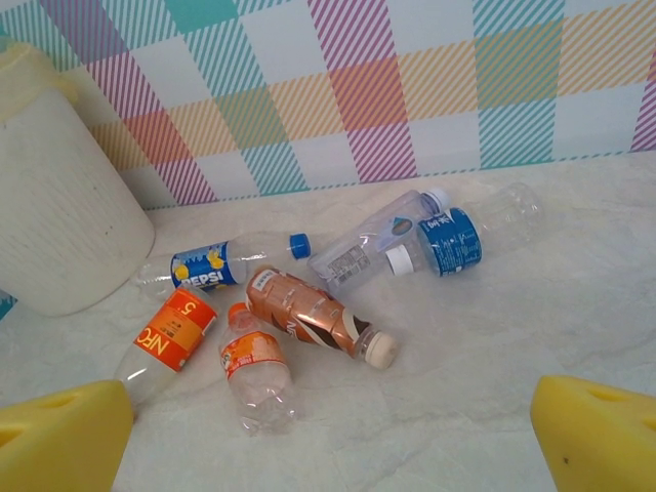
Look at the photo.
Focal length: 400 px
Query: Nudging the orange-label bottle located at (174, 332) so it sits further from the image's vertical centre line means moving it which way, left or right?
Result: left
Query: Taking max over x of the image's centre point and the orange-label bottle located at (174, 332), which would be picked, the centre or the object?
Result: the centre
